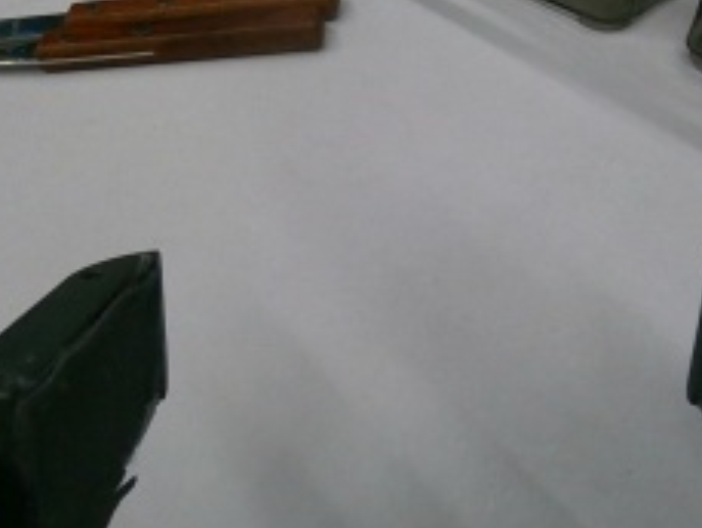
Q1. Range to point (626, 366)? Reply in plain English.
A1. The distance from the camera to point (626, 366) is 14.1 centimeters.

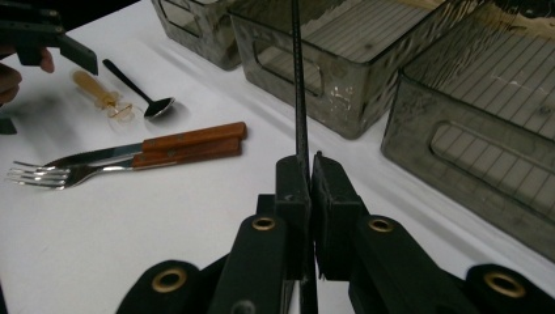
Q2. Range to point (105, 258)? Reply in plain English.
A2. The distance from the camera to point (105, 258) is 20.6 centimeters.

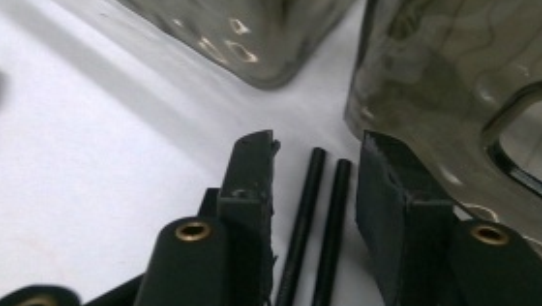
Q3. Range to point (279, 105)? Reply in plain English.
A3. The distance from the camera to point (279, 105) is 13.0 centimeters.

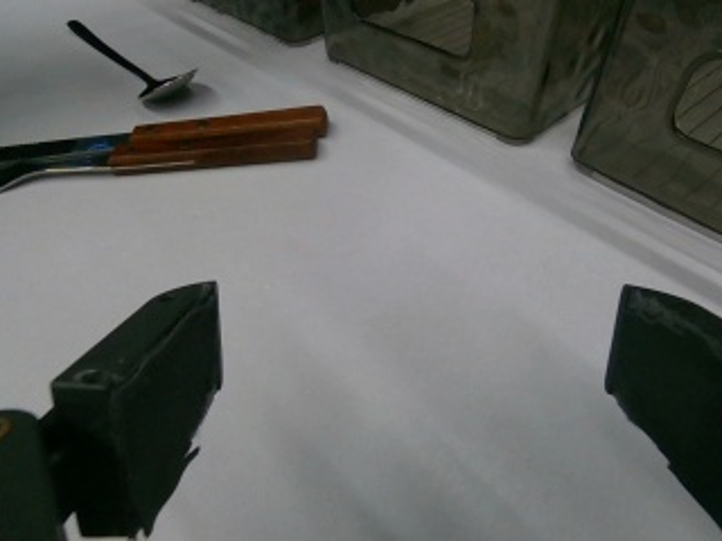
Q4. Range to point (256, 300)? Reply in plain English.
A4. The distance from the camera to point (256, 300) is 17.6 centimeters.

